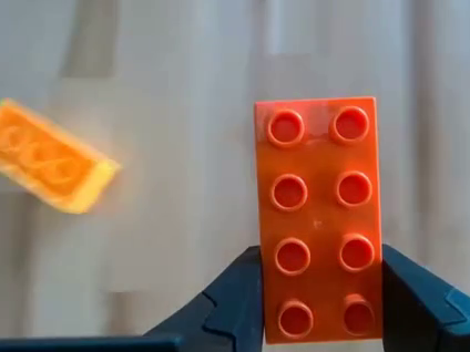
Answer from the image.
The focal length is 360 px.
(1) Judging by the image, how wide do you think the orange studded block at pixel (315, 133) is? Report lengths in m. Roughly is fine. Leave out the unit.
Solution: 0.03
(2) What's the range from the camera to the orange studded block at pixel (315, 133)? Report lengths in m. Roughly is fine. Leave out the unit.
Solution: 0.09
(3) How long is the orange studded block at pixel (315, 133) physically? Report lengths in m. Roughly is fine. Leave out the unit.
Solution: 0.06
